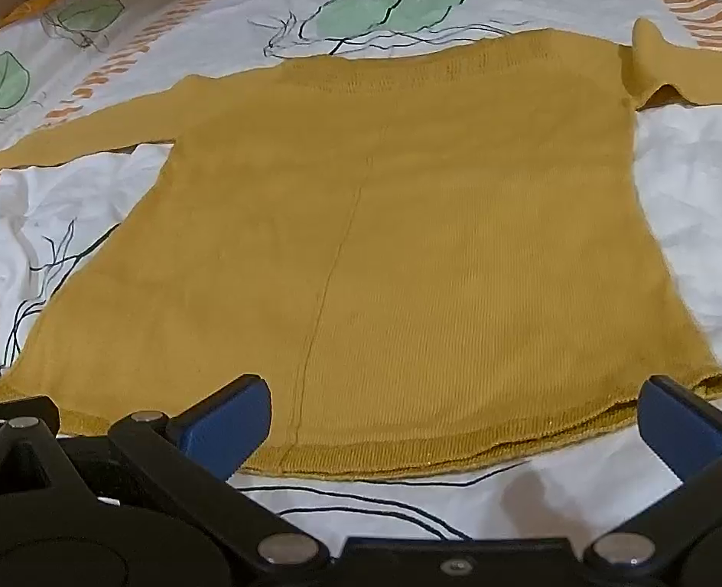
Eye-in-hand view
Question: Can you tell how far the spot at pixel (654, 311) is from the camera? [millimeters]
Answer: Estimated at 247mm.

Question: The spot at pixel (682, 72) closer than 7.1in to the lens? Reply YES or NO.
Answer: NO

